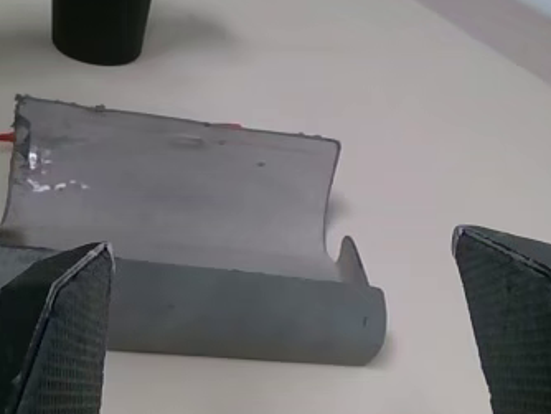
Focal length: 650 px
* **the spot at (162, 357) distance from the spot at (315, 159) (centimetres):** 12.8
* **the spot at (248, 218) camera distance (centimetres):** 31.2
* **est. distance the spot at (248, 218) to the spot at (114, 23) (centimetres):** 17.5
* **the spot at (315, 159) observed depth (centimetres):** 31.5
* **closer one (the spot at (162, 357), the spot at (532, 256)):** spot at (532, 256)
